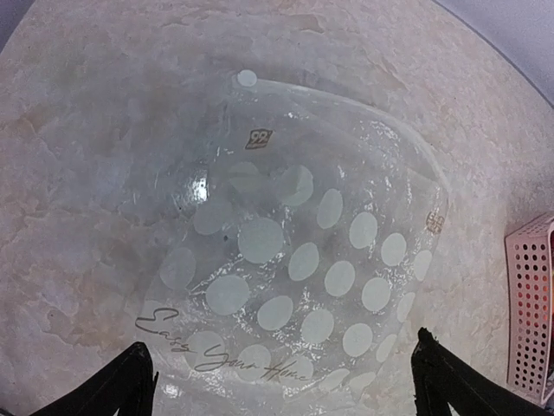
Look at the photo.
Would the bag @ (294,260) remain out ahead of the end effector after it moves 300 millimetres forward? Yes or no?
no

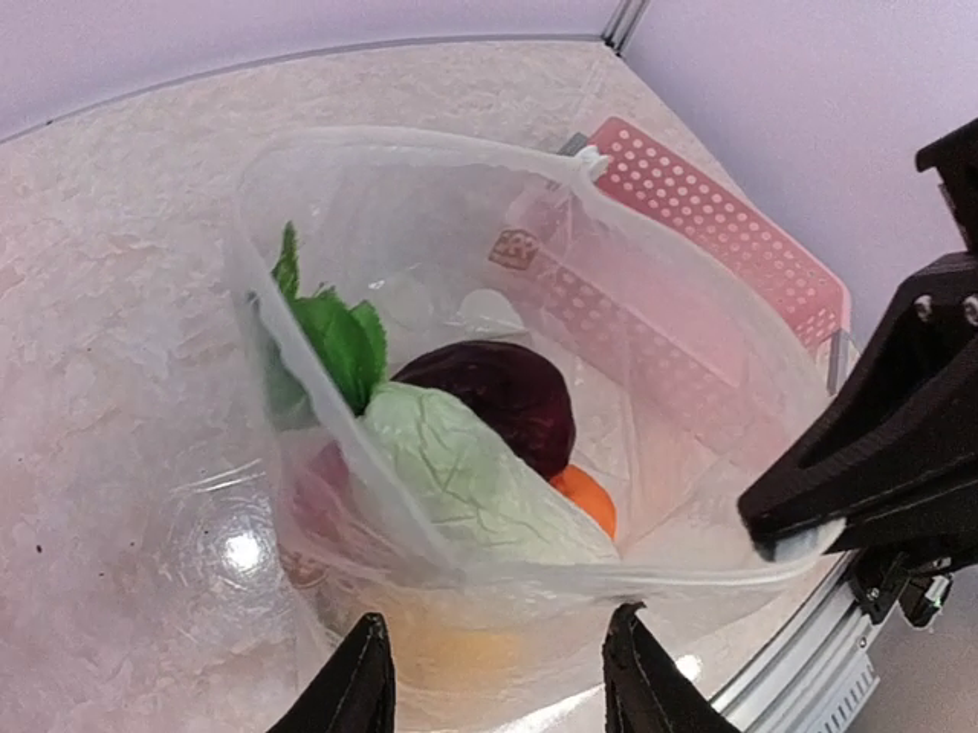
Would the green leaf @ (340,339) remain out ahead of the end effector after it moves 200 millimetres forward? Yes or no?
no

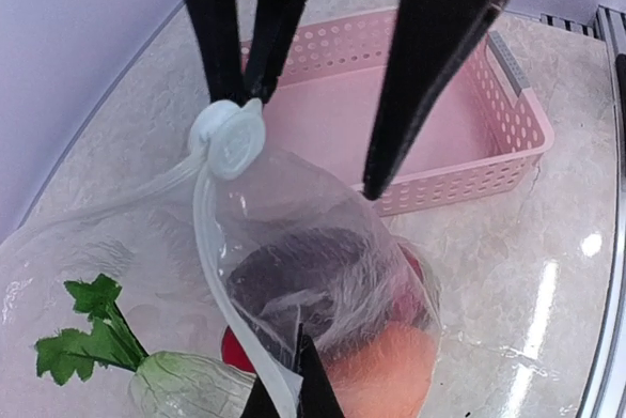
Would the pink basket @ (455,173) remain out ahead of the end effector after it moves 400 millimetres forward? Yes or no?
no

